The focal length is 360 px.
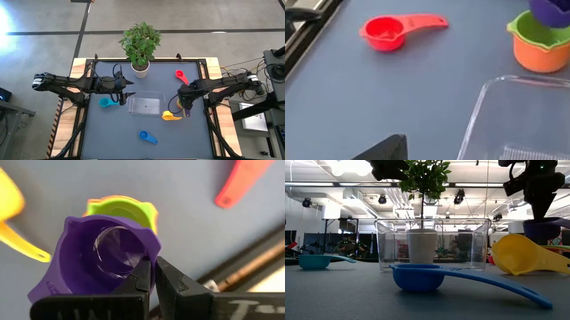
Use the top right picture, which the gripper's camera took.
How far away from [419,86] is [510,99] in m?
0.164

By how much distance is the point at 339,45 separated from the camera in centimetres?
57.0

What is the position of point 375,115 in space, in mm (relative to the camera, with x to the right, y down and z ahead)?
(-64, 45, 459)

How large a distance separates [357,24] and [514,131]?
33.8 cm

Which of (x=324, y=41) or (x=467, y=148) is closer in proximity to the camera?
(x=467, y=148)

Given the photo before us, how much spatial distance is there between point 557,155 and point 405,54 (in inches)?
10.43

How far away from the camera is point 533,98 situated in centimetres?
34.4

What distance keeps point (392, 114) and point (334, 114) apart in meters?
0.076

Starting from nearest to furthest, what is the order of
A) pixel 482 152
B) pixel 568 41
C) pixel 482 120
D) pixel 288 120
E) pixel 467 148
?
1. pixel 467 148
2. pixel 482 120
3. pixel 482 152
4. pixel 568 41
5. pixel 288 120

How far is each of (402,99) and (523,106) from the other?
175 mm

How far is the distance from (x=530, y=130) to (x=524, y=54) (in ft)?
0.369

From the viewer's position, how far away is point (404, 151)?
0.102 metres

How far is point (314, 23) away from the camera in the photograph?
23.47 inches

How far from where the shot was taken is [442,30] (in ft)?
1.850

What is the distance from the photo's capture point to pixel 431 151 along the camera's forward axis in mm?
409

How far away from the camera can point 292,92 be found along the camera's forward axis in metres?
0.510

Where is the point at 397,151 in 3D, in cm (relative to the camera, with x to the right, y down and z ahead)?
(-0.8, 1.9, 9.5)

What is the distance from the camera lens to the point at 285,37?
0.611m

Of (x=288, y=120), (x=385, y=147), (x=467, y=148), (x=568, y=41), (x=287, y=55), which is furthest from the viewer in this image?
(x=287, y=55)

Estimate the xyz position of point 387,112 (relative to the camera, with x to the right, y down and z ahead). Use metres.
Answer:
(-0.049, 0.042, 0.461)

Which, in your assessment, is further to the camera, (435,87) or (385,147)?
(435,87)

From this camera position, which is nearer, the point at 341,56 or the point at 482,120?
the point at 482,120

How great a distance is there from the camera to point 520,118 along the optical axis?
1.212 feet
